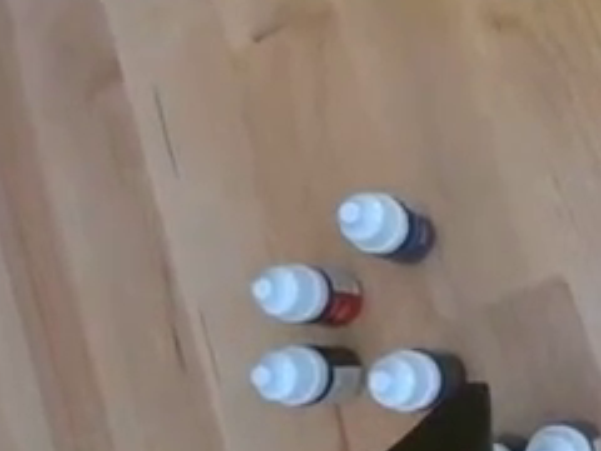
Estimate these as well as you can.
Seen from the camera, the spot at pixel [464, 424] lies at a depth of 89 millimetres.
In this image, the depth of the spot at pixel [512, 176] is roughly 260 millimetres.
In the depth comparison of the spot at pixel [411, 1] and the spot at pixel [118, 58], the closer one is the spot at pixel [411, 1].
The spot at pixel [26, 191] appears at a camera distance of 357 millimetres.
The z-distance from the camera to the spot at pixel [276, 374] is 242 millimetres.
From the spot at pixel [236, 412] to the spot at pixel [118, 58] it is 146 millimetres.
